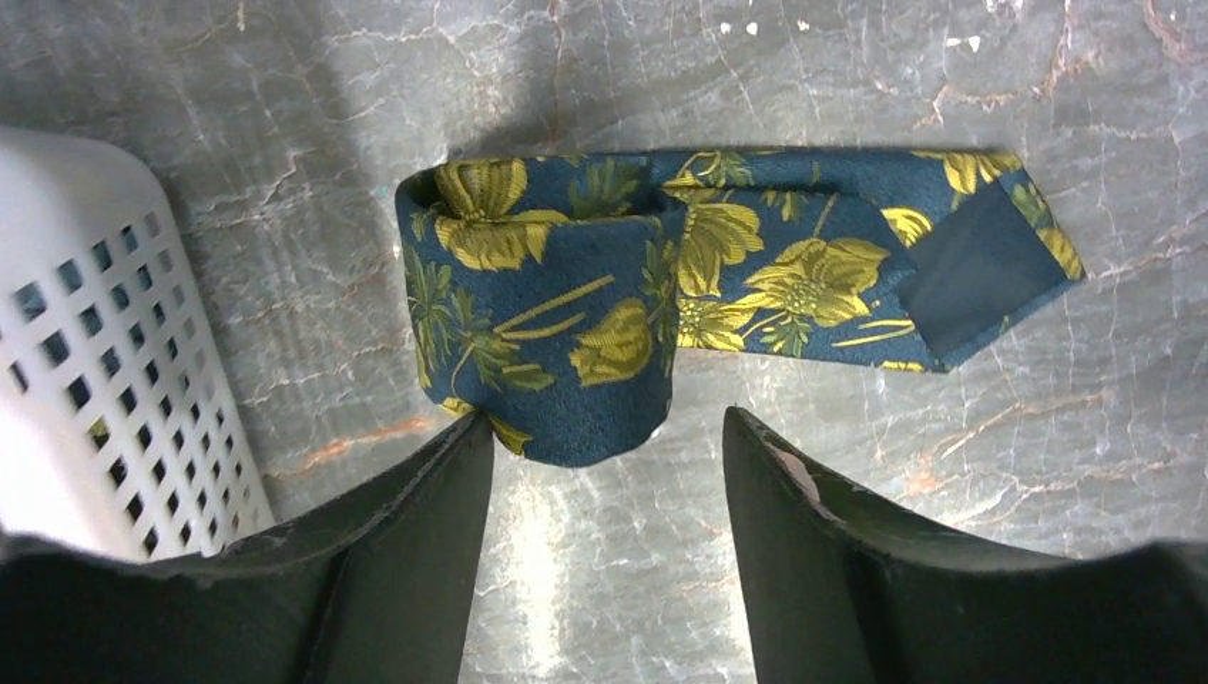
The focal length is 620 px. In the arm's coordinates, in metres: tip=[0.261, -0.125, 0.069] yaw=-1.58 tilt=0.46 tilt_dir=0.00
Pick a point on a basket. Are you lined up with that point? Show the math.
Basket: pixel (127, 469)
Going straight down, the gripper lands at: (605, 420)
Gap right in the image ~ -0.108 m
Gap up in the image ~ -0.003 m
Image right, in the arm's axes = (cos(yaw), sin(yaw)) = (cos(-1.58), sin(-1.58)) = (-0.009, -1.000)
Image up, in the arm's axes = (-sin(yaw), cos(yaw)) = (1.000, -0.009)
Move = gap right * image right + gap up * image up = -0.108 * (-0.009, -1.000) + (-0.003) * (1.000, -0.009) = (-0.002, 0.108) m
Target = tip + move = (0.261, -0.125) + (-0.002, 0.108) = (0.259, -0.017) m
Distance to move = sqrt((-0.002)**2 + 0.108**2) = 0.108 m
Lined up (within 0.02 m)? 0.108 >= 0.02, so no
